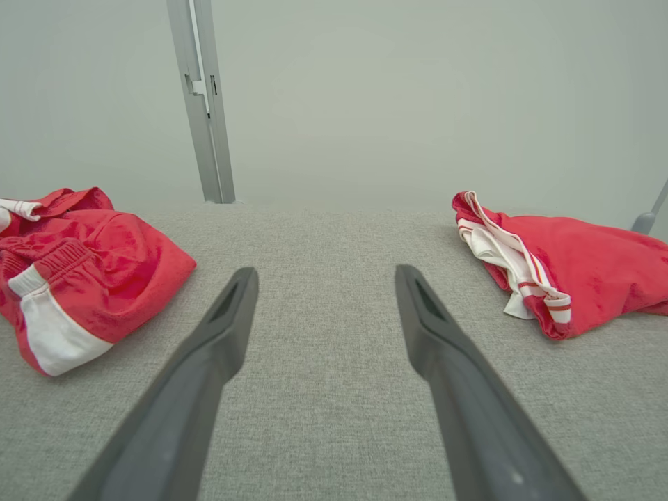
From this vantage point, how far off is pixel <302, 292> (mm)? 289 millimetres.
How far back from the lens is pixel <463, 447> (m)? 0.063 metres.
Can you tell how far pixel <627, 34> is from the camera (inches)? 24.0 inches.
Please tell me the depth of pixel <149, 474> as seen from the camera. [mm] 52 millimetres.
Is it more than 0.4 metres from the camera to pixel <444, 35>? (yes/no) Yes.
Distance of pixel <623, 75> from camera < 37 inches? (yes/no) Yes.
